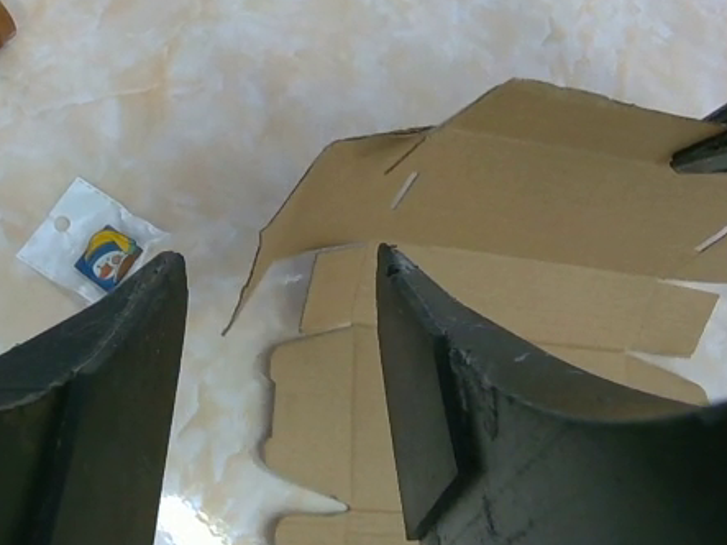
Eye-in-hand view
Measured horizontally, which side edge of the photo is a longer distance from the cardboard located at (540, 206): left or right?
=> Left.
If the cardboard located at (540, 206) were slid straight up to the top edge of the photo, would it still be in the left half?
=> No.
